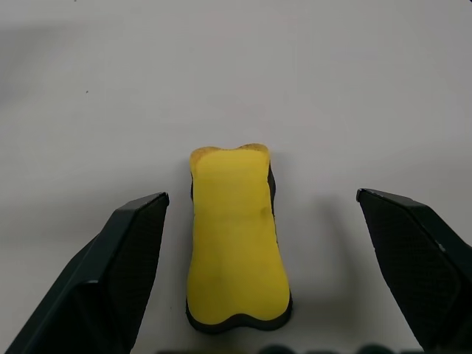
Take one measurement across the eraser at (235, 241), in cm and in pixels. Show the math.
Real size ~ 6.7 cm
Edge pixels: (231, 149), (239, 326)
Size in pixels = sqrt((239 - 231)**2 + (326 - 149)**2) = 177 px
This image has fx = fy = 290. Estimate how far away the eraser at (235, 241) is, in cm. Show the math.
Distance from the camera = focal length * real size / size in pixels = 290 * 6.7 / 177 = 11.0 cm
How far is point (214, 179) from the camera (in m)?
0.116
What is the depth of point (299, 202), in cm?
12.8
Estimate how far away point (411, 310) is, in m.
0.074
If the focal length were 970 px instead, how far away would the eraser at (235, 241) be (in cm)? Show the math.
Distance from the camera = focal length * real size / size in pixels = 970 * 6.7 / 177 = 36.7 cm
